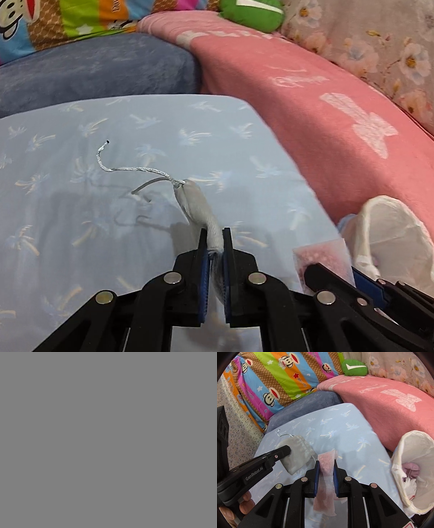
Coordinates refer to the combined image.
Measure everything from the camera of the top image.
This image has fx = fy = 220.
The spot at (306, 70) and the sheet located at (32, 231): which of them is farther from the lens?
the spot at (306, 70)

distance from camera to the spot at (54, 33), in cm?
51.1 cm

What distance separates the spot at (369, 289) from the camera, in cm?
10.9 cm

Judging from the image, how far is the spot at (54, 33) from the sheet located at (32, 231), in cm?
76.6 cm

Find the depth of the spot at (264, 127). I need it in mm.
401 mm

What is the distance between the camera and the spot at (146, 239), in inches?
8.4 in

